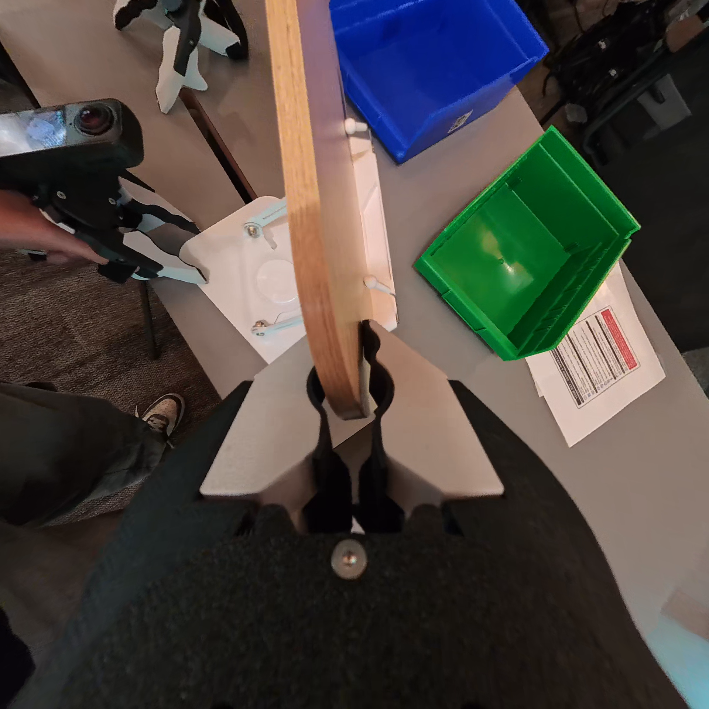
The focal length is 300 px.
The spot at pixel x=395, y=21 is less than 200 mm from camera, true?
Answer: no
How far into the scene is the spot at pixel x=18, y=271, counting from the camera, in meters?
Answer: 0.996 m
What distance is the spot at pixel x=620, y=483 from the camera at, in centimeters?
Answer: 50.7 cm
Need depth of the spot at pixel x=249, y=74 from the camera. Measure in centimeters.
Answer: 44.9 cm
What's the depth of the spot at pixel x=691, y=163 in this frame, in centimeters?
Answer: 58.3 cm
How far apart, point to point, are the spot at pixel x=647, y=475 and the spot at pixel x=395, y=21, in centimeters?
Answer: 88.6 cm
